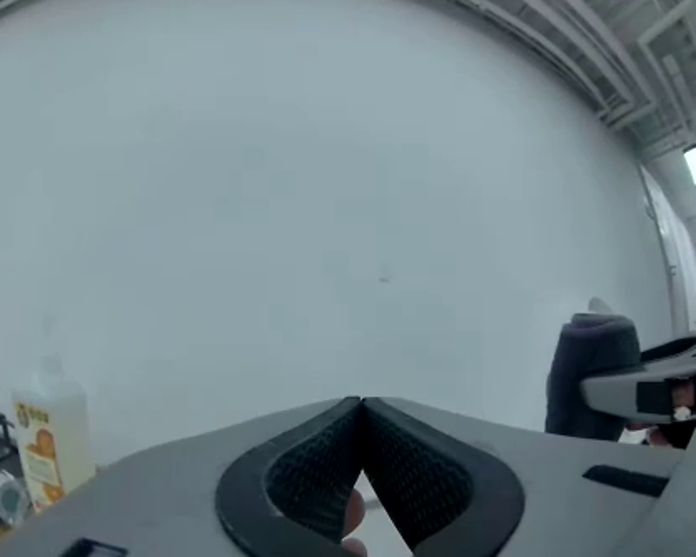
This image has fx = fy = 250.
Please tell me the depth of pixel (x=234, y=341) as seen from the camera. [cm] It's roughly 41.7 centimetres from the lens.
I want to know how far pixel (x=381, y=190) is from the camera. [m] Roughly 0.555 metres.
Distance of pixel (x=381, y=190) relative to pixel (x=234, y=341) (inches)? About 17.3 inches, straight-line.
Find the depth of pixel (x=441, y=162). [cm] The camera is 62.5 centimetres from pixel (x=441, y=162).
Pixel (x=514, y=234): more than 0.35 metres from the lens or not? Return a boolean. true
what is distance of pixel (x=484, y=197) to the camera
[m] It's about 0.641 metres away.
